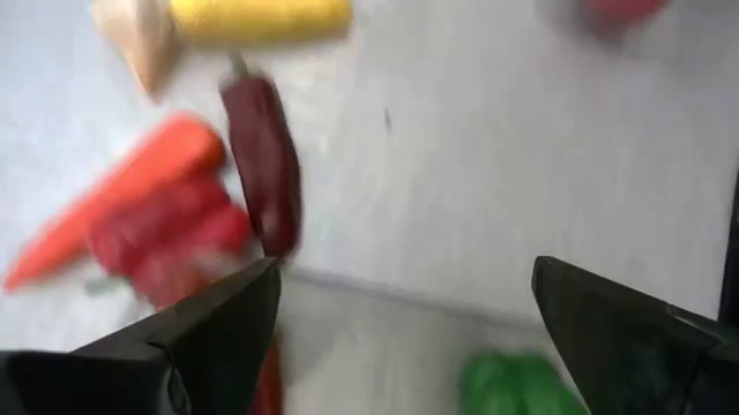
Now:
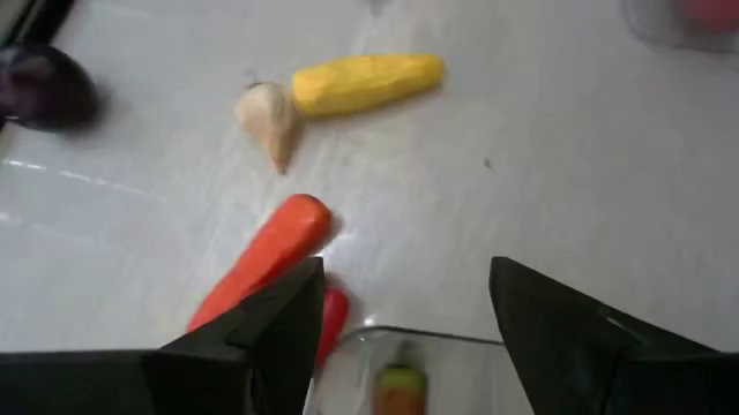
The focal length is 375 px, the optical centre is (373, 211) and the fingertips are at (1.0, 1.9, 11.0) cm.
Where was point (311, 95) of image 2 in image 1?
[192, 8]
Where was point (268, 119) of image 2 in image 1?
[134, 26]
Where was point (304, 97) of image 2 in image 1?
[183, 10]
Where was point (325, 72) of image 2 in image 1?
out of view
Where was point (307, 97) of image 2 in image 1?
[187, 10]
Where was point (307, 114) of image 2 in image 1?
[187, 33]
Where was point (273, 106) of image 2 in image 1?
[140, 10]
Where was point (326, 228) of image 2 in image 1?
[216, 157]
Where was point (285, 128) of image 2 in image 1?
[158, 44]
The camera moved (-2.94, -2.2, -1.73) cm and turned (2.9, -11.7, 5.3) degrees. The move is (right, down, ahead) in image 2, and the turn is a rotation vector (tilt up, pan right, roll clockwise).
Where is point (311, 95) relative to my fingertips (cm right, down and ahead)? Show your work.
In image 1: (192, 8)
Lens distortion: small
Corrected for the turn = (192, 8) rotated by (-2.9, 11.7, -5.3) degrees = (267, 58)
Shift in x = 267 - 311 = -44 px
Pixels from centre = 267 - 373 = -106 px
Depth = (focal length * move right - pixels from centre * move ahead) / shift = (375 * (-2.94) - (-106) * (-1.73)) / (-44) = (-1102.5 - 183.38) / (-44) = -1285.88 / (-44) = 29.2 cm
Right of the camera = (x - centre x) * depth / focal length = (311 - 373) * 29.2 / 375 = -4.8 cm
Down from the camera = (y - centre y) * depth / focal length = (95 - 211) * 29.2 / 375 = -9.0 cm
From the fingertips = (right, down, depth) - fingertips = (-4.8, -9.0, 29.2) - (1.0, 1.9, 11.0) = (-5.8, -10.9, 18.2) cm
Would closing now pinch that exact spot? no
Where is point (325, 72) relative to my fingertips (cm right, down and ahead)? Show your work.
In image 1: out of view, so can't triangulate
Depth ≈ 28.4 cm
Right of the camera = (x - centre x) * depth / focal length = (325 - 373) * 28.4 / 375 = -3.6 cm
Down from the camera = (y - centre y) * depth / focal length = (72 - 211) * 28.4 / 375 = -10.5 cm
From the fingertips = (right, down, depth) - fingertips = (-3.6, -10.5, 28.4) - (1.0, 1.9, 11.0) = (-4.6, -12.4, 17.4) cm
Would closing now pinch that exact spot? no
